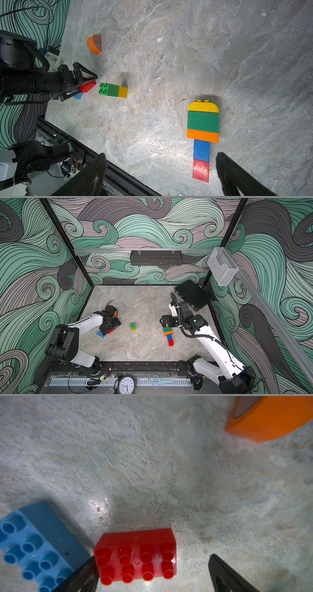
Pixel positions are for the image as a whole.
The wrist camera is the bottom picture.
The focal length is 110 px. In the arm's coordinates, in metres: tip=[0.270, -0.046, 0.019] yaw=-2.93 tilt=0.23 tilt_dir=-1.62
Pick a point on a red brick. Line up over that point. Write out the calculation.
Red brick: at (135, 555)
Spot straight below the gripper: (154, 558)
Offset right in the image ≈ -0.016 m
Offset up in the image ≈ 0.008 m
Image right, in the arm's axes = (cos(yaw), sin(yaw)) = (cos(-2.93), sin(-2.93)) = (-0.978, -0.210)
Image up, in the arm's axes = (-sin(yaw), cos(yaw)) = (0.210, -0.978)
Move = offset right × image right + offset up × image up = -0.016 × (-0.978, -0.210) + 0.008 × (0.210, -0.978) = (0.017, -0.004) m
New position = tip + move = (0.270, -0.046) + (0.017, -0.004) = (0.287, -0.050) m
Length of the move = √(0.017² + (-0.004)²) = 0.017 m
Lined up to begin with (within 0.02 m)? 0.017 < 0.02, so yes
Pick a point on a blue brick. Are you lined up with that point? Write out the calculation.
Blue brick: at (39, 549)
Spot straight below the gripper: (154, 558)
Offset right in the image ≈ -0.087 m
Offset up in the image ≈ 0.017 m
Image right, in the arm's axes = (cos(yaw), sin(yaw)) = (cos(-2.93), sin(-2.93)) = (-0.978, -0.210)
Image up, in the arm's axes = (-sin(yaw), cos(yaw)) = (0.210, -0.978)
Move = offset right × image right + offset up × image up = -0.087 × (-0.978, -0.210) + 0.017 × (0.210, -0.978) = (0.089, 0.002) m
New position = tip + move = (0.270, -0.046) + (0.089, 0.002) = (0.359, -0.044) m
Length of the move = √(0.089² + 0.002²) = 0.089 m
Lined up (within 0.02 m)? 0.089 ≥ 0.02, so no
